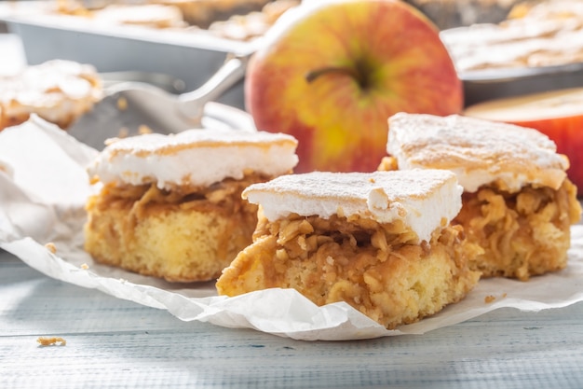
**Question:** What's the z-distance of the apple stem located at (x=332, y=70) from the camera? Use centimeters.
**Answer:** 45.1

